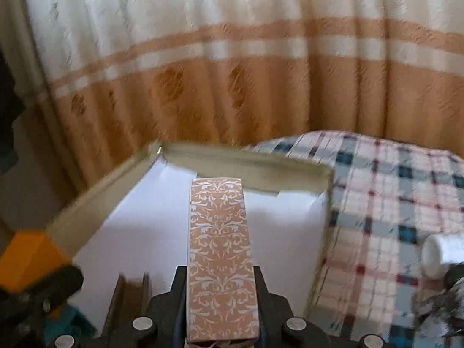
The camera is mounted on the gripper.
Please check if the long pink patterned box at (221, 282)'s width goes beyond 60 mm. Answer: Nope
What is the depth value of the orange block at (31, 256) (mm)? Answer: 114 mm
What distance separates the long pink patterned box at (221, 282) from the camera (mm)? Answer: 91 mm
